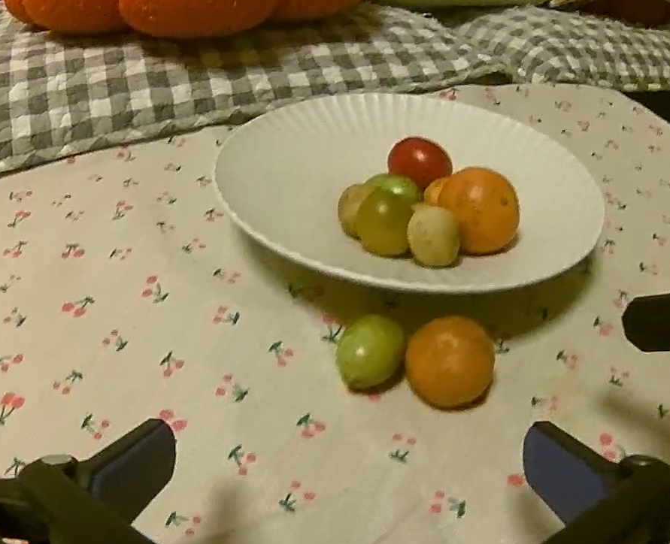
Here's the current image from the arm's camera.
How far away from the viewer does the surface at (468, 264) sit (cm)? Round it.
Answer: Roughly 26 cm
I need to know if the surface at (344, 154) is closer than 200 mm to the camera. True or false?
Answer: False
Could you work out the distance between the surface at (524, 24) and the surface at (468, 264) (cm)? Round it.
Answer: Roughly 46 cm
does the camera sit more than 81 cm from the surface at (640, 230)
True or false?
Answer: False
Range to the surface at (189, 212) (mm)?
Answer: Roughly 320 mm
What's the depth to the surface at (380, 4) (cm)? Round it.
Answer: Roughly 62 cm
